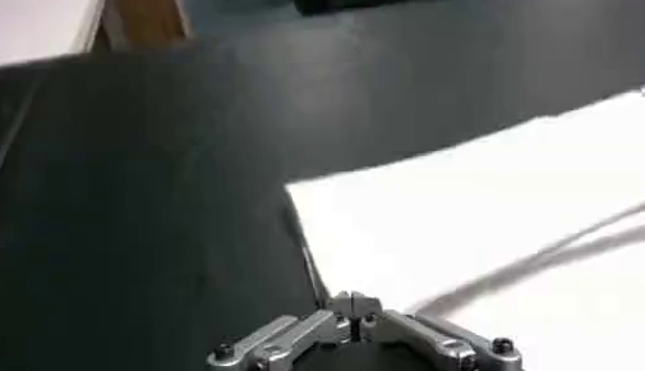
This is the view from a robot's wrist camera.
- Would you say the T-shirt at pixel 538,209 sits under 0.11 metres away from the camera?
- No
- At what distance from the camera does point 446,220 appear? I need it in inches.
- Approx. 10.9 inches
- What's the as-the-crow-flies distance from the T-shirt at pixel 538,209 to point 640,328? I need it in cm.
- Approx. 9.0 centimetres
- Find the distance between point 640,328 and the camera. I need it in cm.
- Approx. 21.2 centimetres
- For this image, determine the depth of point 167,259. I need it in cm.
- Approx. 29.2 centimetres
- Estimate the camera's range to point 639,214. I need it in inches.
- Approx. 10.5 inches
